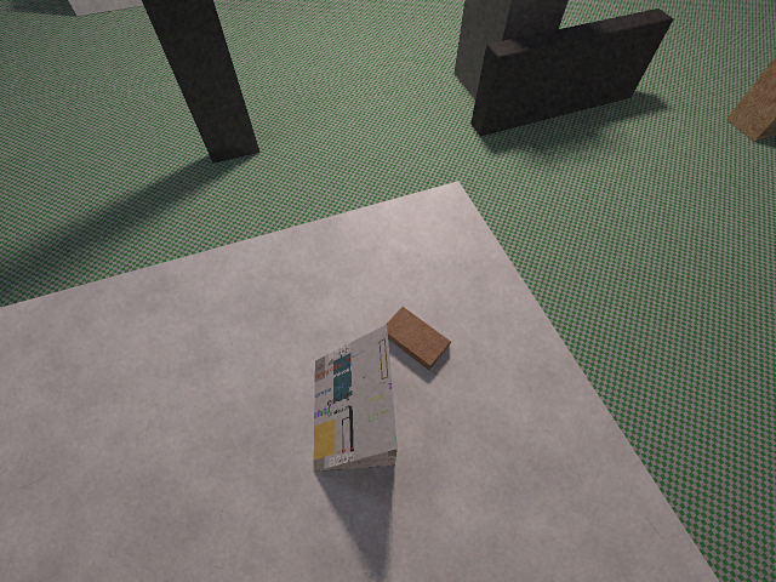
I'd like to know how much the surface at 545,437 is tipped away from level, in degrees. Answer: 0°
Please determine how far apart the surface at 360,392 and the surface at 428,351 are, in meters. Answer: 0.117 metres
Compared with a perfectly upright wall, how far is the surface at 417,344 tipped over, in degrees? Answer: 90°
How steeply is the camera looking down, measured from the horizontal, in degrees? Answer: 58°
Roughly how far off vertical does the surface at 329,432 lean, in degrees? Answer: 45°
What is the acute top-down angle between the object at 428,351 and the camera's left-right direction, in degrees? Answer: 40°
